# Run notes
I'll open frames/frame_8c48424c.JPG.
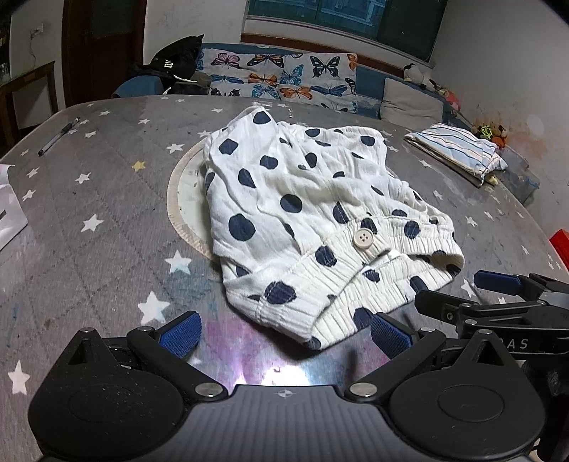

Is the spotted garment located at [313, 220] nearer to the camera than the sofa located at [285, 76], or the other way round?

Pretty sure it's the spotted garment.

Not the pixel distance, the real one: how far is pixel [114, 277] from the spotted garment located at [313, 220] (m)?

It comes to 0.163 m.

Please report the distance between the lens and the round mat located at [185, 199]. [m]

I'd estimate 0.236 m.

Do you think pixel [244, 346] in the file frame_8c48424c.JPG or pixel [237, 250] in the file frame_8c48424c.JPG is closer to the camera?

Pixel [244, 346] in the file frame_8c48424c.JPG is closer to the camera.

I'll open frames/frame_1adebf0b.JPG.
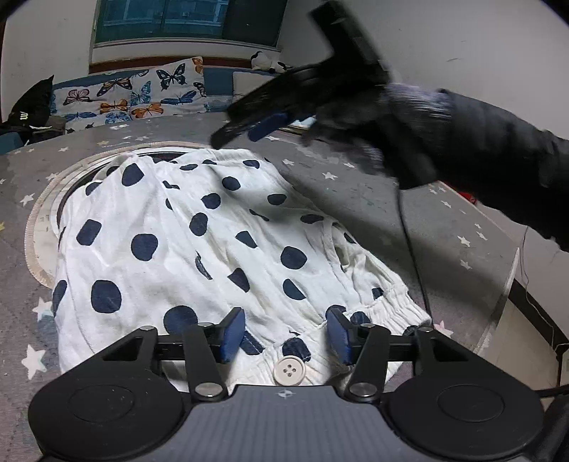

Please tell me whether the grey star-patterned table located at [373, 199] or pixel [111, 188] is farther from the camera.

the grey star-patterned table located at [373, 199]

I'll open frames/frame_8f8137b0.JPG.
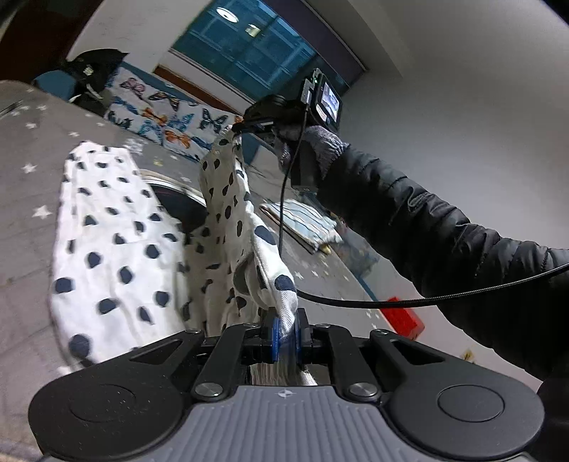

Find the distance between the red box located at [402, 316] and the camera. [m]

1.526 m or so.

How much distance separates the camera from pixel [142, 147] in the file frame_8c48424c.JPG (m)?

Somewhere near 0.298 m.

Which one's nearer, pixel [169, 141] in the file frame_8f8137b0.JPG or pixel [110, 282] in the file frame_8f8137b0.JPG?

Pixel [110, 282] in the file frame_8f8137b0.JPG is in front.

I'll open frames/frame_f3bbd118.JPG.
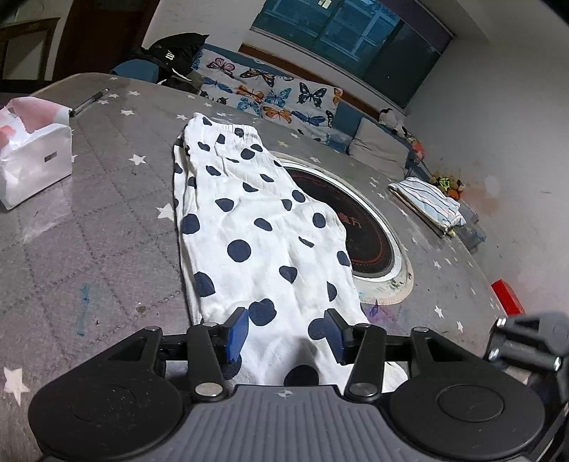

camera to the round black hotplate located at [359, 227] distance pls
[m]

The camera is 0.409 m from the round black hotplate located at [359, 227].

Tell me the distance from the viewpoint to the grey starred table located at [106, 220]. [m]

0.184 m or so.

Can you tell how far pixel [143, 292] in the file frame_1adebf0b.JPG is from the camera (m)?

Approximately 0.140 m.

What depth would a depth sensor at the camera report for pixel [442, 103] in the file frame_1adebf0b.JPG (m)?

0.164 m or so.

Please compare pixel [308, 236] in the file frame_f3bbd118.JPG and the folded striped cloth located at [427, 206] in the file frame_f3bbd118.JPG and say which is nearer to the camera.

It looks like pixel [308, 236] in the file frame_f3bbd118.JPG is nearer.

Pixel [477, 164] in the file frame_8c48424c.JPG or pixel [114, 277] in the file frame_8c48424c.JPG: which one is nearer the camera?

Closer: pixel [114, 277] in the file frame_8c48424c.JPG

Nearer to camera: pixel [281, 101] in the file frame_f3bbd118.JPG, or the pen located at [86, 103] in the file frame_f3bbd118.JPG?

Closer: the pen located at [86, 103] in the file frame_f3bbd118.JPG

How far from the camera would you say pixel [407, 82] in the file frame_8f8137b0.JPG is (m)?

2.254 m from the camera.

